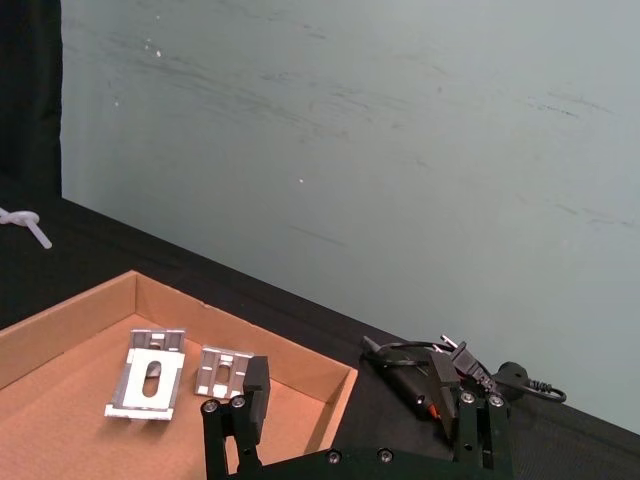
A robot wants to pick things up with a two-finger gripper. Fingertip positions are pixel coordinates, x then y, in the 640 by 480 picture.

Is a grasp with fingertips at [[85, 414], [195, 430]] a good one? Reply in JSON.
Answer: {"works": true}

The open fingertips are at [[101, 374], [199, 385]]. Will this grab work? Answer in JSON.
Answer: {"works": false, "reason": "blocked"}

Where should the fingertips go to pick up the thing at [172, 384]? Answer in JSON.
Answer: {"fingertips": [[101, 445], [187, 355]]}

